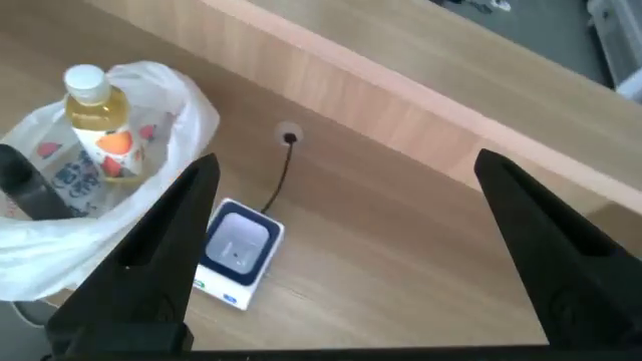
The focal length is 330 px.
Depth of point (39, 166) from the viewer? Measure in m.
Approximately 0.444 meters.
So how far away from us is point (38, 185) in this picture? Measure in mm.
Approximately 379 millimeters.
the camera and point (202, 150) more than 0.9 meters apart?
No.
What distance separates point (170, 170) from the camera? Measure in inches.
Approximately 17.9 inches.
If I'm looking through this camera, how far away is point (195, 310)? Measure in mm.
Approximately 423 millimeters.
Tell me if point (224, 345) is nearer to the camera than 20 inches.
Yes.
